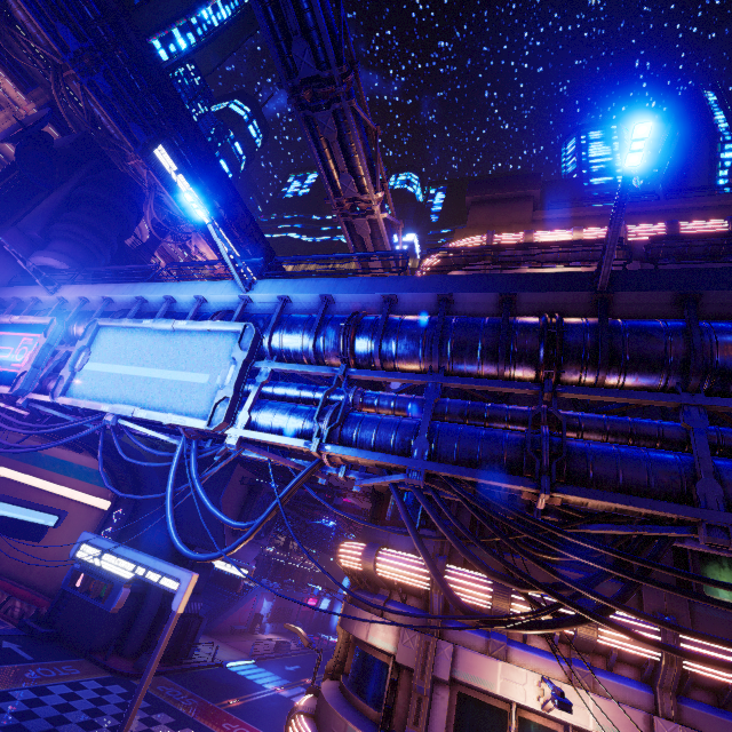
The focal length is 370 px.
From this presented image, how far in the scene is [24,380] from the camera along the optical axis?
1273cm

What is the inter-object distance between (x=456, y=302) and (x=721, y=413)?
5.89 metres

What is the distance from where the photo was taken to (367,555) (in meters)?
11.0

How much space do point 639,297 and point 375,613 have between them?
1074cm

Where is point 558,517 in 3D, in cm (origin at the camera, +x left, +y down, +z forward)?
(-434, 342, 825)

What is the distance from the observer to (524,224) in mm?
19234

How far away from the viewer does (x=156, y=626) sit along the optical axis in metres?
26.2

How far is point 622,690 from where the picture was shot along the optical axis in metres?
8.24

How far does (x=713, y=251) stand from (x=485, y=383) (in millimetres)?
12488

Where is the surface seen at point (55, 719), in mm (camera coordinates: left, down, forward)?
(13562, 15460, 15984)

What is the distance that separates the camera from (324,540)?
150ft

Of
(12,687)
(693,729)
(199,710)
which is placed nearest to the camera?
(693,729)

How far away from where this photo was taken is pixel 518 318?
8.87 m

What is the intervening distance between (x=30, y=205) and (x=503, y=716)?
103 ft

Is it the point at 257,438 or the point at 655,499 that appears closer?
the point at 655,499

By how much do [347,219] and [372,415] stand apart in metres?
13.0

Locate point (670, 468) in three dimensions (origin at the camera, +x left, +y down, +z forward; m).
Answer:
(-5.62, 1.89, 6.75)

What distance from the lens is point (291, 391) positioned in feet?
37.3

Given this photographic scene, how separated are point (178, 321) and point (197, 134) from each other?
141 ft

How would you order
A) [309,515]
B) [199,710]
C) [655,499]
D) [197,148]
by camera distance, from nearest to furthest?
[655,499]
[199,710]
[309,515]
[197,148]

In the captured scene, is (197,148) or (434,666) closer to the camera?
(434,666)

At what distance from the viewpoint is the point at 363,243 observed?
20766mm

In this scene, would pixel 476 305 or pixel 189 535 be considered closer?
pixel 476 305
